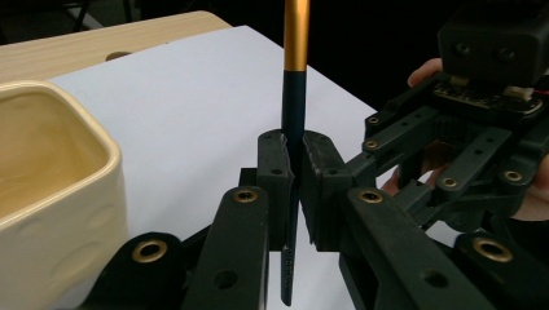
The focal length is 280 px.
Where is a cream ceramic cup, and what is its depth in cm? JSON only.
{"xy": [64, 226], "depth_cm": 13.3}
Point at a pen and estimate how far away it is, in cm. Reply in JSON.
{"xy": [290, 109], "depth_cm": 10.1}
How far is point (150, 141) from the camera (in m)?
0.291
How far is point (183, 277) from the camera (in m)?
0.061
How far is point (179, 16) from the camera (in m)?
0.520
